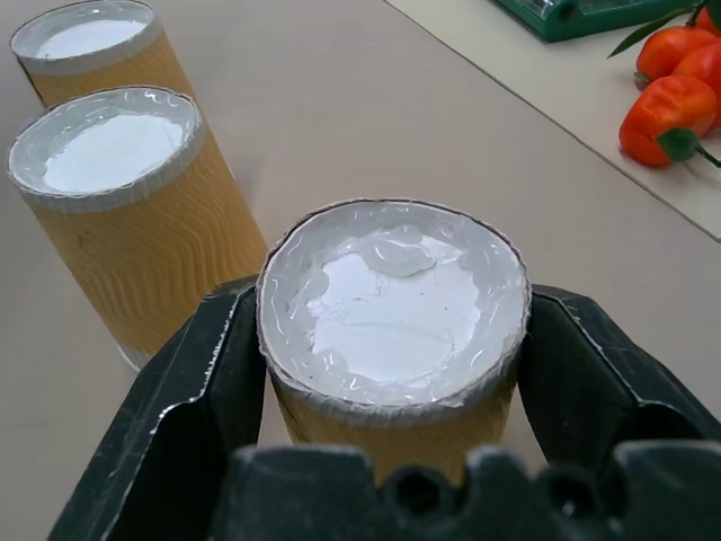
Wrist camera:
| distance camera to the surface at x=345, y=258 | 9.4 cm |
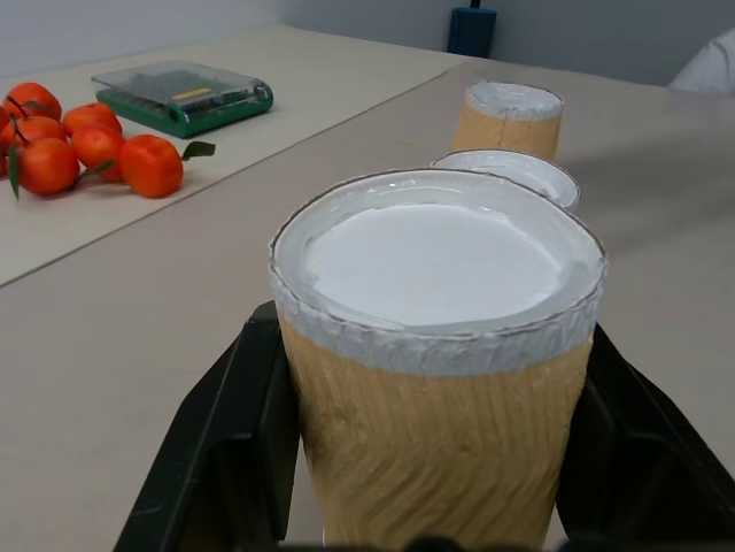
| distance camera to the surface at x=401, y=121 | 45.0 cm |
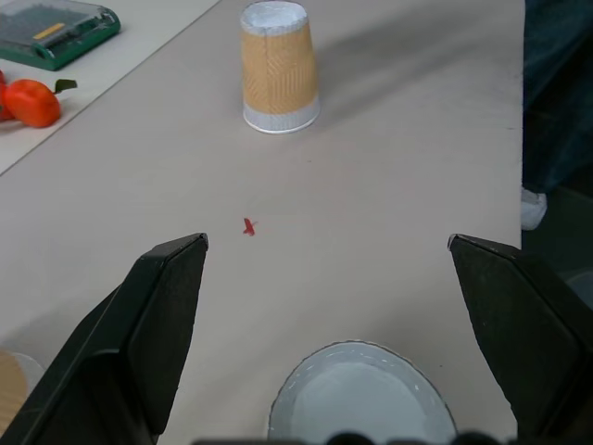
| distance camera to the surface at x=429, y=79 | 34.7 cm |
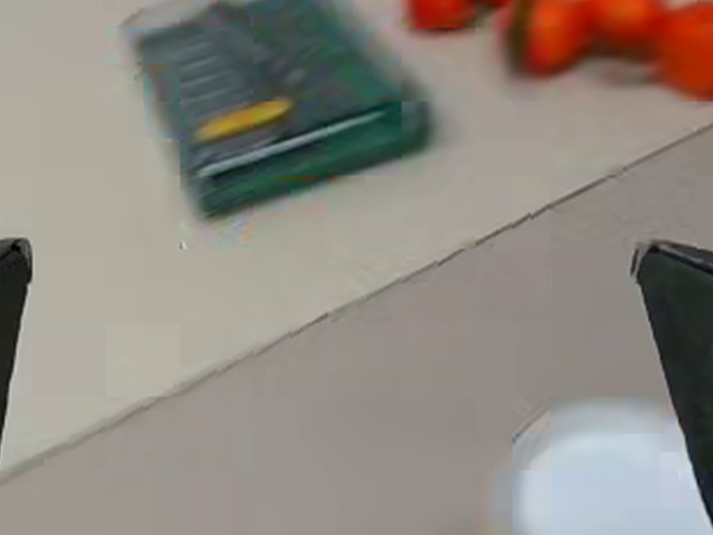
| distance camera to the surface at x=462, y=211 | 37.2 cm |
